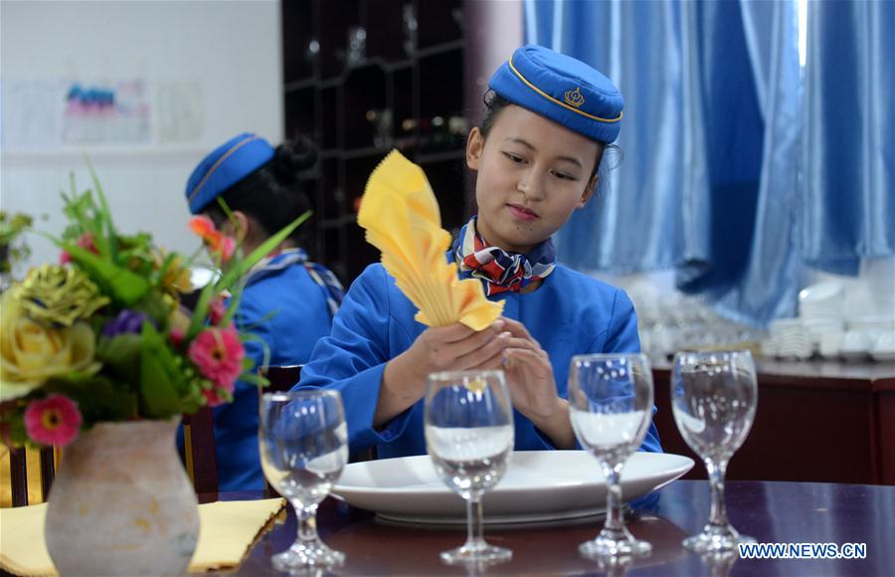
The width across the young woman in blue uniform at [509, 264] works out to 0.34m.
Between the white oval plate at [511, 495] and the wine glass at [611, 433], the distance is 0.15m.
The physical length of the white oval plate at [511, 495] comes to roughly 0.35m.
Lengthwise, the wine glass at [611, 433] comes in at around 0.18m.
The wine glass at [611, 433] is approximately 0.06m in width.
